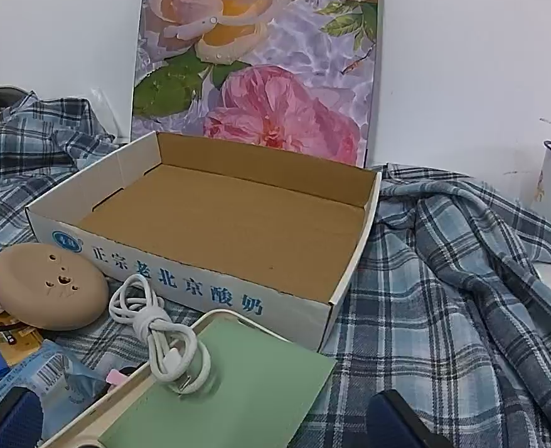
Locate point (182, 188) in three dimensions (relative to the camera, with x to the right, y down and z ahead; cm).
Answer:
(-9.0, -3.6, 37.2)

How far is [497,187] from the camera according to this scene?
48.1 cm

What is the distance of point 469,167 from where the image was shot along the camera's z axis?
1.590 ft

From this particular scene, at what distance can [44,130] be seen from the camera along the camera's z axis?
449 millimetres

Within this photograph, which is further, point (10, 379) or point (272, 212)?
point (272, 212)

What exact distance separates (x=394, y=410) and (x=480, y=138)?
47.8cm

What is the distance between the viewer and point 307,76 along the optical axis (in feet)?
1.320

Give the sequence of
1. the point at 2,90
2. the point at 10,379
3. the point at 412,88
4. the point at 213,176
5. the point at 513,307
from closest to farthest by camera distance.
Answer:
the point at 10,379
the point at 513,307
the point at 213,176
the point at 412,88
the point at 2,90

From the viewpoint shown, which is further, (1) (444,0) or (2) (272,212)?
(1) (444,0)

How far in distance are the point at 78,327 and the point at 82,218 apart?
0.472 ft

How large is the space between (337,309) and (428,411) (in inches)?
3.02

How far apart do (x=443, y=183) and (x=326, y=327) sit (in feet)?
0.603

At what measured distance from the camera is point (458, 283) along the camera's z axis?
25.9cm

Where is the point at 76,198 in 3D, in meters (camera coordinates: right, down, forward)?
(-0.173, -0.027, 0.307)

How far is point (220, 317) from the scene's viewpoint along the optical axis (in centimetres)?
20.6

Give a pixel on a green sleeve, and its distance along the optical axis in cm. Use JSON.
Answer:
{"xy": [222, 426], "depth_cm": 14.5}

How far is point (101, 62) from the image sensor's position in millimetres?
537

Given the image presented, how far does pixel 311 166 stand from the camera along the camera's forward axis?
14.24 inches
